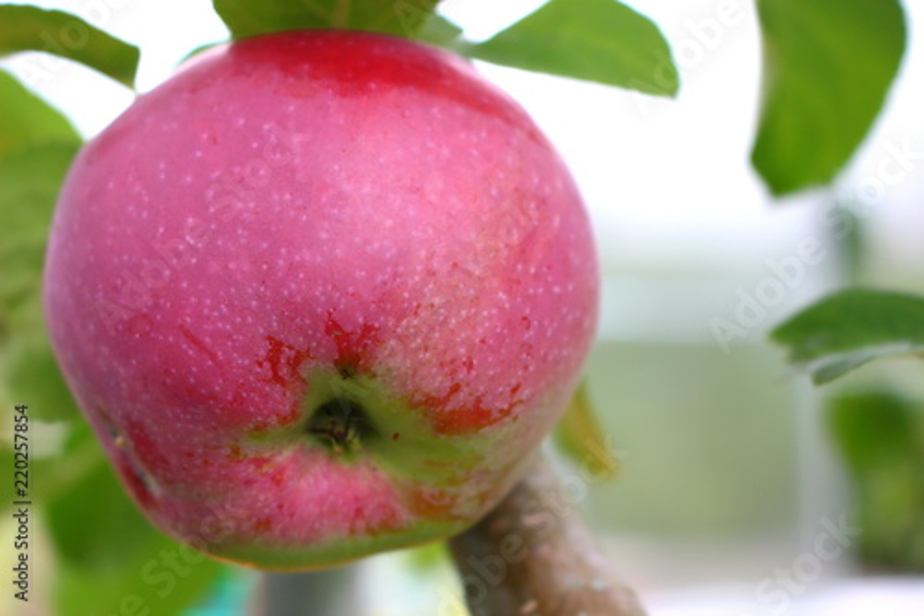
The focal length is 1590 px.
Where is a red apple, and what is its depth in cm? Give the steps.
Position in the image: (320, 295)
Edge pixels: (76, 394), (575, 191)
Size in the image = sqrt((575 - 76)^2 + (394 - 191)^2) = 539 px
Actual size: about 7.6 cm
Distance from the camera = focal length * actual size / size in the image = 1590 * 7.6 / 539 = 22.4 cm
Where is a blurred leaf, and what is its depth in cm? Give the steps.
Position in the image: (119, 554)
Edge pixels: (48, 504), (189, 605)
Size in the image = sqrt((189 - 48)^2 + (605 - 504)^2) = 173 px
Actual size: about 3.4 cm
Distance from the camera = focal length * actual size / size in the image = 1590 * 3.4 / 173 = 31.2 cm
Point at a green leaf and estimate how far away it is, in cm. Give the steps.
Position in the image: (584, 437)
Edge pixels: (571, 398), (605, 478)
Size in the image = sqrt((605 - 571)^2 + (478 - 398)^2) = 87 px
Actual size: about 1.7 cm
Distance from the camera = focal length * actual size / size in the image = 1590 * 1.7 / 87 = 31.1 cm
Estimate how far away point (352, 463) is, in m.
0.235
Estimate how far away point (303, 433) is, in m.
0.232
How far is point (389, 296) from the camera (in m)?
0.216
